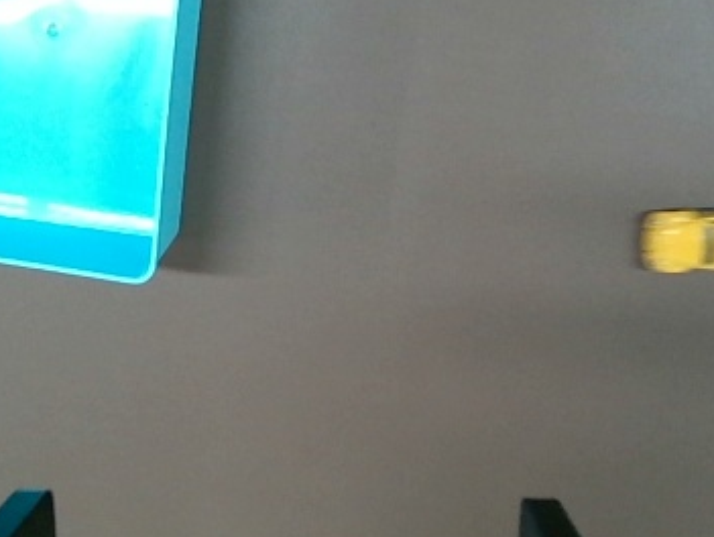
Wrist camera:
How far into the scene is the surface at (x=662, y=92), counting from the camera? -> 587 mm
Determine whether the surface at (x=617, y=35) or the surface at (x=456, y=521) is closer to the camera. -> The surface at (x=617, y=35)
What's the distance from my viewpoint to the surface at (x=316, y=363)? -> 642 mm
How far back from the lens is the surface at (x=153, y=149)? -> 607 mm
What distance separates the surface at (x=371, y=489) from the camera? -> 666 mm
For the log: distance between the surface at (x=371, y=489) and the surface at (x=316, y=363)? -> 120 mm
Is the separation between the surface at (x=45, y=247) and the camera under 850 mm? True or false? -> True
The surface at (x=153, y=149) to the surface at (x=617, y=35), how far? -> 360 mm
